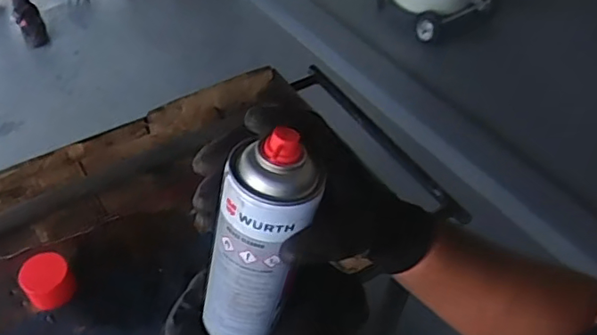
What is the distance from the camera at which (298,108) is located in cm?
106.4

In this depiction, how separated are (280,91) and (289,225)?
75.2cm

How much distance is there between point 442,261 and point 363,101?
6.878 ft

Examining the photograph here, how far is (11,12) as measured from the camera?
2552 mm

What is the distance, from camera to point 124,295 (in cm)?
79.3

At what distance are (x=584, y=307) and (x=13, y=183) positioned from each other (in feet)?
2.710

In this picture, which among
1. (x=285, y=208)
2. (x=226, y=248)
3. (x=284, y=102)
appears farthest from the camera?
(x=284, y=102)

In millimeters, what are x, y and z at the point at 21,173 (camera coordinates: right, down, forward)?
(-451, 9, 900)

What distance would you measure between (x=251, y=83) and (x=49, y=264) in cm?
50.2

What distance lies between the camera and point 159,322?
0.759 meters

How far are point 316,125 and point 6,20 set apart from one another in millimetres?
2114

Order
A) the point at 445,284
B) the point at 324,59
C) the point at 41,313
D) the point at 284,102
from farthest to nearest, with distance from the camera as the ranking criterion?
1. the point at 324,59
2. the point at 284,102
3. the point at 41,313
4. the point at 445,284

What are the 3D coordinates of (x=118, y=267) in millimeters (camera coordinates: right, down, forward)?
(-270, 150, 827)

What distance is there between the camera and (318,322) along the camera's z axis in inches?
17.97

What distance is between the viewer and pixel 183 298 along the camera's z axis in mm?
462

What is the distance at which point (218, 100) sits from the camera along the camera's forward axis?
3.446 ft

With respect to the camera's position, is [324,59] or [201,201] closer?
[201,201]

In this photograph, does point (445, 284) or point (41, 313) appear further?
point (41, 313)

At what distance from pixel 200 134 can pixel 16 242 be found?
347 millimetres

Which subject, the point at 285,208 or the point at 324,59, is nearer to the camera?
the point at 285,208

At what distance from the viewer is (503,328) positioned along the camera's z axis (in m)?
0.463

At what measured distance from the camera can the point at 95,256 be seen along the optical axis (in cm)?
83.1

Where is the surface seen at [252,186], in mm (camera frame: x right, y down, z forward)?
(-28, 12, 343)
